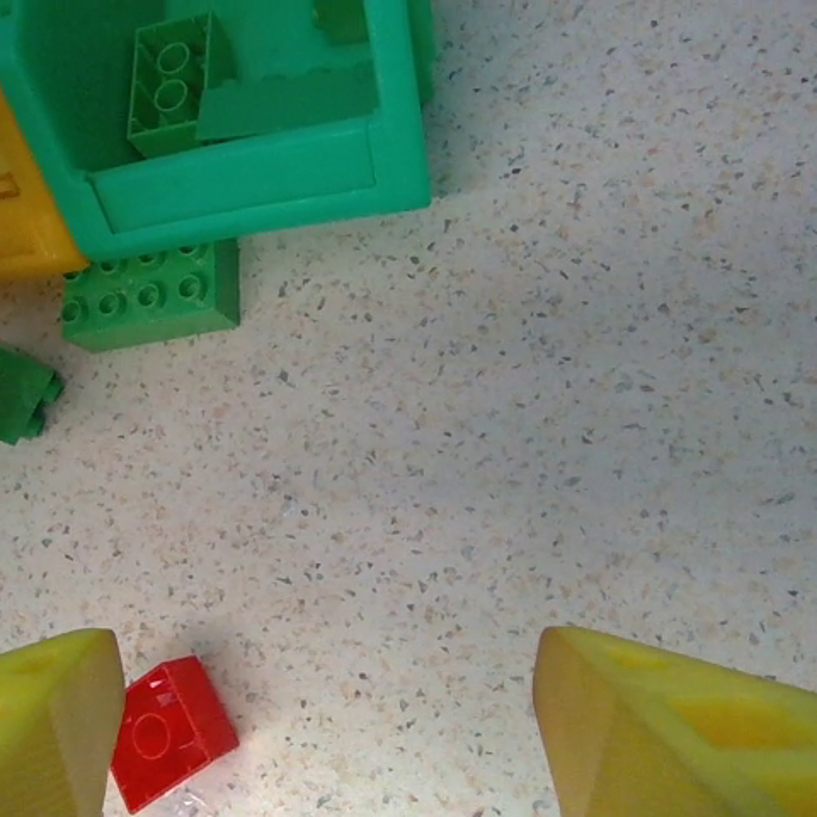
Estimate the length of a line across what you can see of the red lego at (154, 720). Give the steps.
True size ≈ 3.1 cm
Endpoints: (131, 685), (190, 775)
Size in pixels = √((190 − 131)² + (775 − 685)²) = 108 px
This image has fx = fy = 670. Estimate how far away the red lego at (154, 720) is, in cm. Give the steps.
Distance = focal length × true size / size in pixels = 670 × 3.1 / 108 = 19.2 cm
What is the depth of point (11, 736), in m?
0.06
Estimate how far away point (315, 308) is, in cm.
23.2
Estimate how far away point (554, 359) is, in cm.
20.2
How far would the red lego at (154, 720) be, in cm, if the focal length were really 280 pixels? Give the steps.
Distance = focal length × true size / size in pixels = 280 × 3.1 / 108 = 8.0 cm
